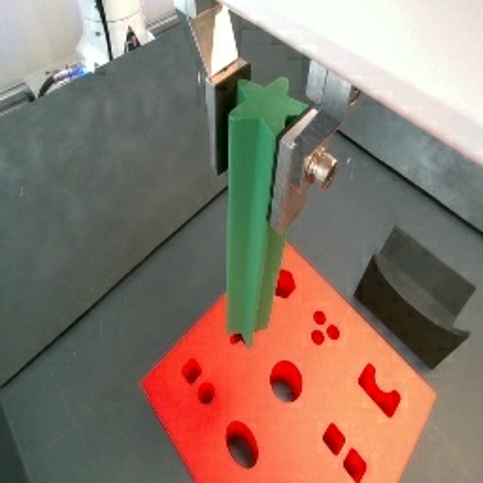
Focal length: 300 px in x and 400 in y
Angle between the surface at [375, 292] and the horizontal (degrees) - 89°
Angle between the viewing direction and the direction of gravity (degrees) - 38°
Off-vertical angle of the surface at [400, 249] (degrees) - 30°
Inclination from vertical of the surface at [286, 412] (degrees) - 89°
